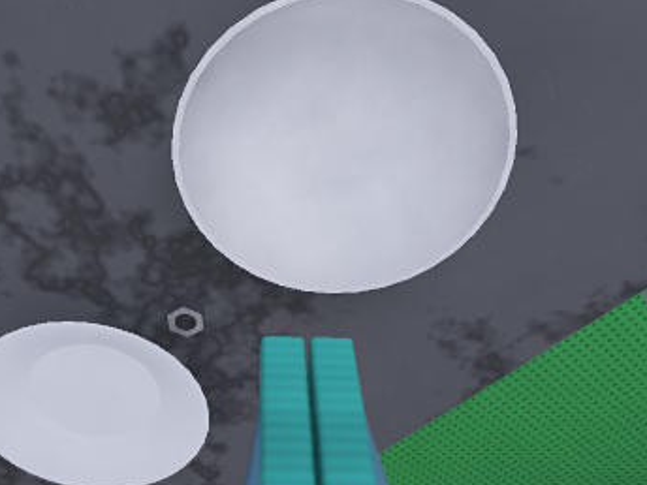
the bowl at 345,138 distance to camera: 31.7 cm
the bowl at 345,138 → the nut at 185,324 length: 14.5 cm
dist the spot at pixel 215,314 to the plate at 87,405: 11.0 cm
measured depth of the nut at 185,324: 37.6 cm
